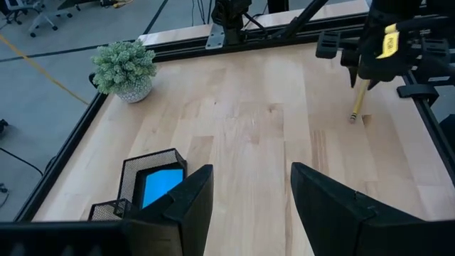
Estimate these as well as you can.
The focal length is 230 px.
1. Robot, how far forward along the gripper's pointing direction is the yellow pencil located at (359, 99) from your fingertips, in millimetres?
About 343 mm along the axis.
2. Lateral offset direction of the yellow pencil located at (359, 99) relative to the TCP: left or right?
right
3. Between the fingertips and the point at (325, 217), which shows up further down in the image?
In the image, the point at (325, 217) appears further down.
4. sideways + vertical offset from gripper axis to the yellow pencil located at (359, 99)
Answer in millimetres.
Shift 241 mm right and 41 mm down.
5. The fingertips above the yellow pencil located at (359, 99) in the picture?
No.
